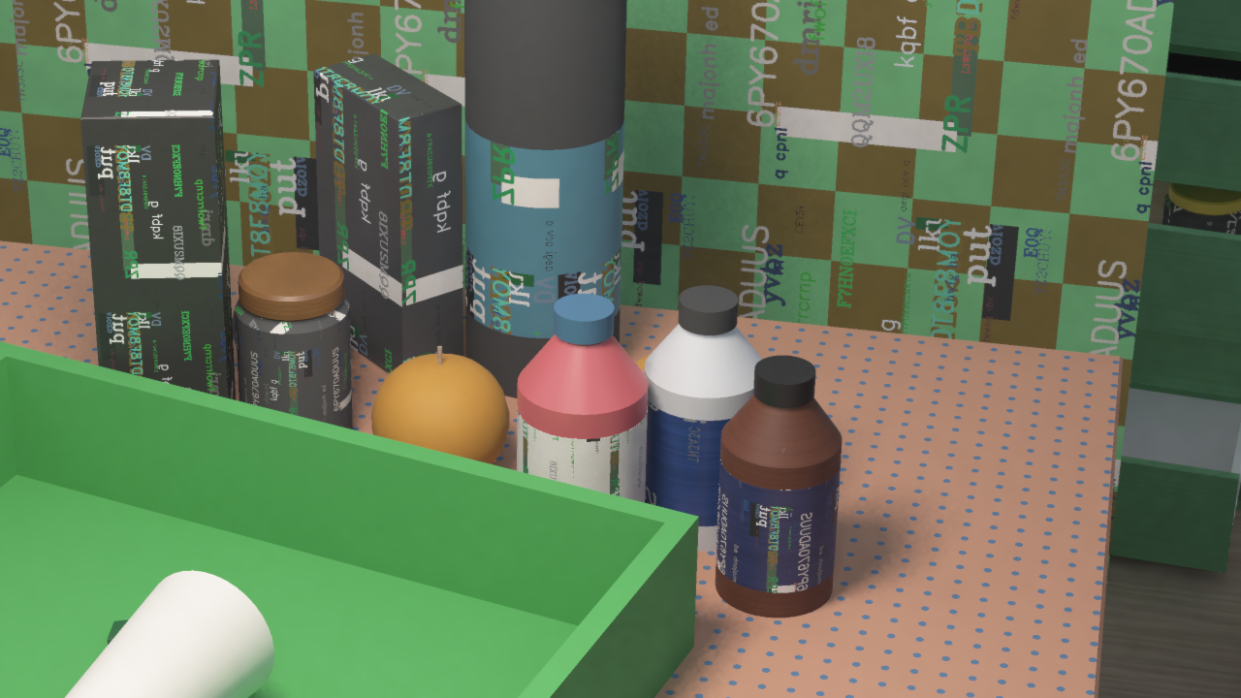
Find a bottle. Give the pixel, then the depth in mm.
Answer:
[695, 404], 1490 mm

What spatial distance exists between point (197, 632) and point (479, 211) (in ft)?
1.217

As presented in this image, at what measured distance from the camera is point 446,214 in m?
1.648

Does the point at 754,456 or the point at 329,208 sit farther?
the point at 329,208

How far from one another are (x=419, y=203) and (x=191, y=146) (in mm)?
182

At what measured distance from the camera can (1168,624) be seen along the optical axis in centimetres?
306.7

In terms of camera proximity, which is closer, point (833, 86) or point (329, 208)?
point (329, 208)

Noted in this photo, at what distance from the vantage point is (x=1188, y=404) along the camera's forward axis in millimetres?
3281

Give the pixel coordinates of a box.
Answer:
(392,206)

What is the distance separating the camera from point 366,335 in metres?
1.697

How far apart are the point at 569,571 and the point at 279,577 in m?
0.155

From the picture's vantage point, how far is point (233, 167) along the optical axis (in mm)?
2005

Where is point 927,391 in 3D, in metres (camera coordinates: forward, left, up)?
(1.685, -0.175, -0.024)

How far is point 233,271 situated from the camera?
1799mm

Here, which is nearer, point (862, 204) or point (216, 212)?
point (216, 212)

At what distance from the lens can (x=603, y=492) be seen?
143.5 centimetres

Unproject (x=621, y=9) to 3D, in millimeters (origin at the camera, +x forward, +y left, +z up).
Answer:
(1585, -1, 182)

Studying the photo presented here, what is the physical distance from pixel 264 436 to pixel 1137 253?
2.205 ft

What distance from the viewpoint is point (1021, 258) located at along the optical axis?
1.930 m
